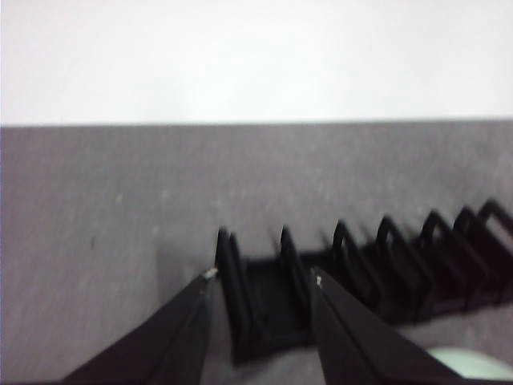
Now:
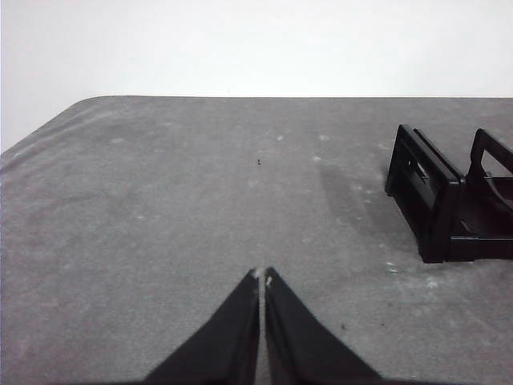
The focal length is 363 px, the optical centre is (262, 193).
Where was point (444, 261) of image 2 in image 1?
[248, 362]
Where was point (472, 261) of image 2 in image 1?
[270, 359]
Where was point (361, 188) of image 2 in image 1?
[192, 271]
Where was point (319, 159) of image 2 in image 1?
[157, 230]
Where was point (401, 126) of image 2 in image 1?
[219, 232]
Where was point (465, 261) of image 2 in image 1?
[265, 358]
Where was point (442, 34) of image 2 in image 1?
[280, 70]
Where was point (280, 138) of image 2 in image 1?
[118, 200]
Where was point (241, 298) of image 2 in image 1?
on the gripper
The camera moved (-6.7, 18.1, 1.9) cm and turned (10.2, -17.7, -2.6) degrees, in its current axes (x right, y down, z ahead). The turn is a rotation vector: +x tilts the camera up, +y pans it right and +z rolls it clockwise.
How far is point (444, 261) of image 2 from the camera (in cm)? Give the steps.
In image 1: (248, 362)
Lens distortion: small
Corrected for the turn = (248, 362) rotated by (-10.2, 17.7, 2.6) degrees = (357, 459)
Parallax in y = 459 - 261 = 198 px
Pixels from centre = 459 - 193 = 266 px
Depth = (focal length * move down - pixels from centre * move ahead) / parallax = (363 * 18.1 - 266 * 1.9) / 198 = (6570.3 - 505.4) / 198 = 6064.9 / 198 = 30.6 cm
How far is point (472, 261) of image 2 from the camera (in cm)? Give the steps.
In image 1: (270, 359)
Lens distortion: small
Corrected for the turn = (270, 359) rotated by (-10.2, 17.7, 2.6) degrees = (384, 461)
Parallax in y = 461 - 261 = 200 px
Pixels from centre = 461 - 193 = 268 px
Depth = (focal length * move down - pixels from centre * move ahead) / parallax = (363 * 18.1 - 268 * 1.9) / 200 = (6570.3 - 509.2) / 200 = 6061.1 / 200 = 30.3 cm
